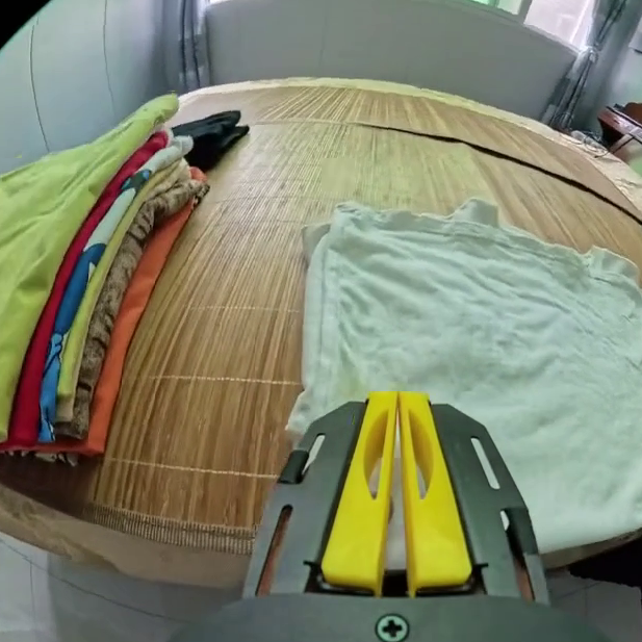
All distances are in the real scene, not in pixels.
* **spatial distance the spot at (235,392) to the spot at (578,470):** 52 centimetres
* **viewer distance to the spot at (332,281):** 48 centimetres
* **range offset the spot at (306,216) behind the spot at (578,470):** 41 centimetres
